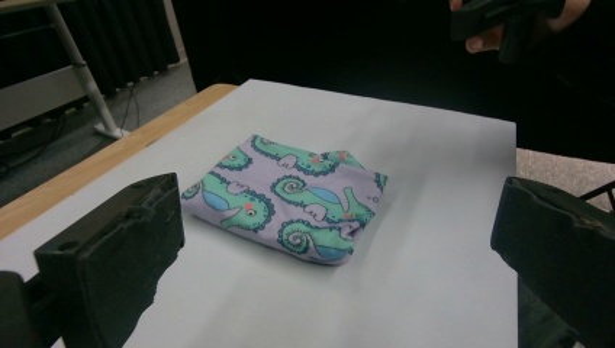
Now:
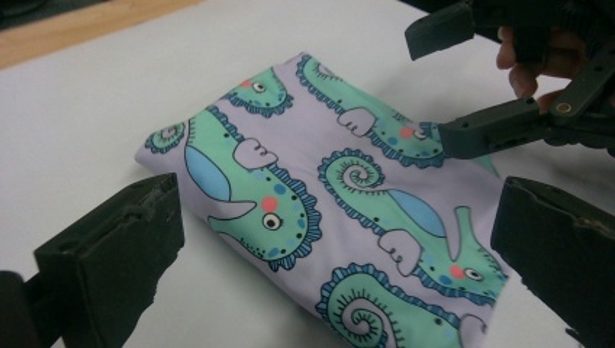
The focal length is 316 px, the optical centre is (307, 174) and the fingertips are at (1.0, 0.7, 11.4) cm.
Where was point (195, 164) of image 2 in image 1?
[208, 198]
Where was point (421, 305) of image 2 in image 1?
[325, 228]
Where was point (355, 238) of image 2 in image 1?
[291, 211]
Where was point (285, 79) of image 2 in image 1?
[245, 150]
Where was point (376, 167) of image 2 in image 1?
[301, 180]
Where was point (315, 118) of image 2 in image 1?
[265, 165]
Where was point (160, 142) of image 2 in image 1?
[188, 194]
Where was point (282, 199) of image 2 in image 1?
[254, 203]
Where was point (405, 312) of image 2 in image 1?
[316, 231]
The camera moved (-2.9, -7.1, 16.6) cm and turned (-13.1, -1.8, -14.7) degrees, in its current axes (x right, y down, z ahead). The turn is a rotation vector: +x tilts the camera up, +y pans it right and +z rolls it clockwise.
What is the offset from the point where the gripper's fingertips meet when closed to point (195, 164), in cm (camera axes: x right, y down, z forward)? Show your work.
Same point in image 1: (208, 198)
Lens distortion: small
Without the rotation = (208, 198) rotated by (13.1, 1.8, 14.7) degrees = (224, 101)
Parallax in y = 101 - 164 = -63 px
Pixels from centre = 101 - 174 = -73 px
Depth = (focal length · move down - pixels from centre · move ahead) / parallax = (316 · (-7.1) - (-73) · 16.6) / (-63) = (-2243.6 - (-1211.8)) / (-63) = -1031.8 / (-63) = 16.4 cm
Right of the camera = (x - centre x) · depth / focal length = (195 - 307) · 16.4 / 316 = -5.8 cm
Down from the camera = (y - centre y) · depth / focal length = (164 - 174) · 16.4 / 316 = -0.5 cm
From the fingertips = (right, down, depth) - fingertips = (-5.8, -0.5, 16.4) - (1.0, 0.7, 11.4) = (-6.8, -1.2, 5.0) cm
Would closing now pinch that exact spot? no
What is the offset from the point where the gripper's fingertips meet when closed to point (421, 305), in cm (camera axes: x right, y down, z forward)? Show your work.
Same point in image 1: (325, 228)
Lens distortion: small
Without the rotation = (325, 228) rotated by (13.1, 1.8, 14.7) degrees = (330, 160)
Parallax in y = 160 - 305 = -145 px
Pixels from centre = 160 - 174 = -14 px
Depth = (focal length · move down - pixels from centre · move ahead) / parallax = (316 · (-7.1) - (-14) · 16.6) / (-145) = (-2243.6 - (-232.4)) / (-145) = -2011.2 / (-145) = 13.9 cm
Right of the camera = (x - centre x) · depth / focal length = (421 - 307) · 13.9 / 316 = 5.0 cm
Down from the camera = (y - centre y) · depth / focal length = (305 - 174) · 13.9 / 316 = 5.8 cm
From the fingertips = (right, down, depth) - fingertips = (5.0, 5.8, 13.9) - (1.0, 0.7, 11.4) = (4.0, 5.1, 2.5) cm
Would closing now pinch that exact spot? no
